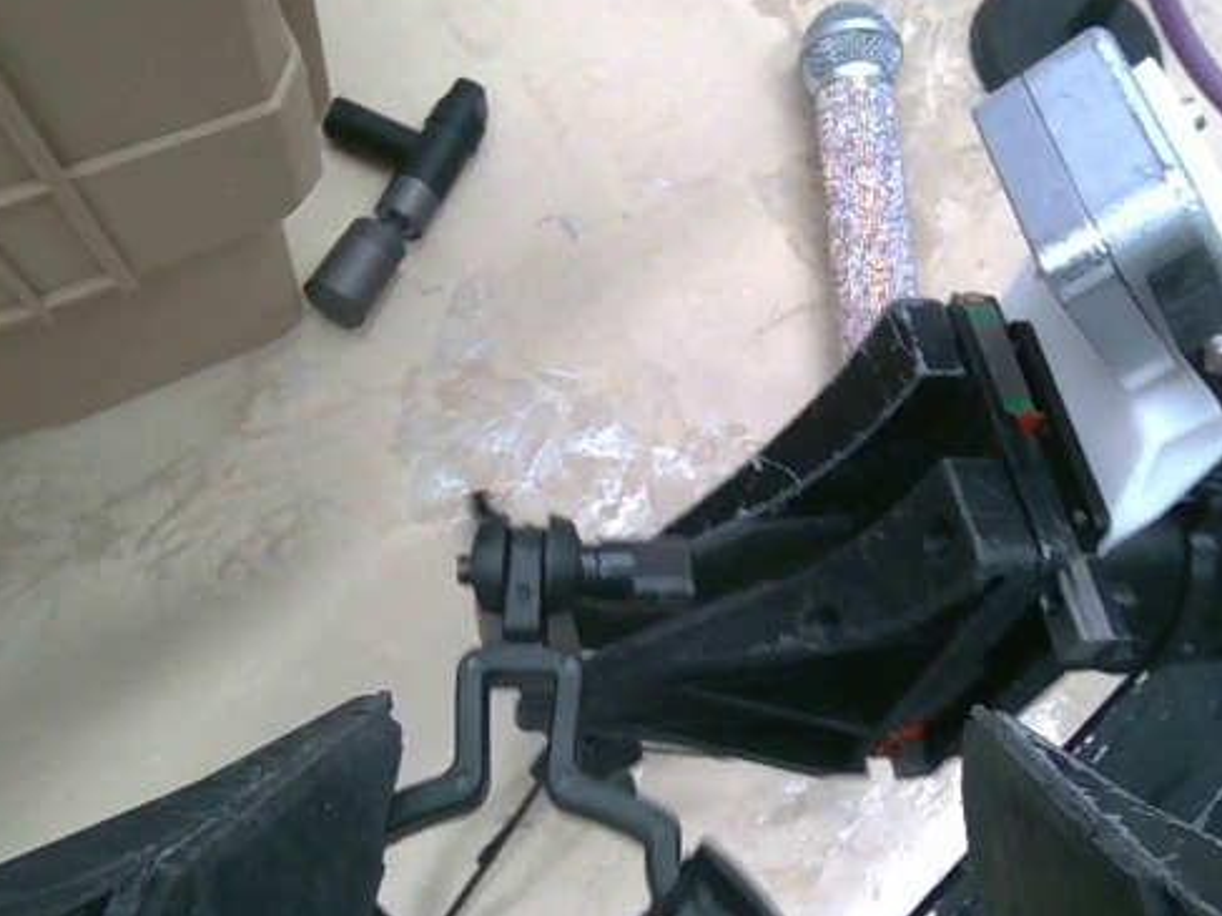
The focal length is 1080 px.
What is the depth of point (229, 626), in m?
0.430
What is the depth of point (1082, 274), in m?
0.155
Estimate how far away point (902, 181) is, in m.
0.518
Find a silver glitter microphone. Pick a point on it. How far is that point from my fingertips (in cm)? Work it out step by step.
Where the fingertips would meet: pixel (681, 726), depth: about 14.8 cm
Silver glitter microphone: pixel (851, 38), depth: about 52.2 cm
Ahead = object depth - fingertip depth = 52.2 - 14.8 = 37.4 cm
Right of the fingertips: about 6.3 cm
Down from the fingertips: about -27.2 cm
Total distance = sqrt(ahead^2 + right^2 + down^2) = sqrt(37.4^2 + 6.3^2 + (-27.2)^2) = 46.7 cm
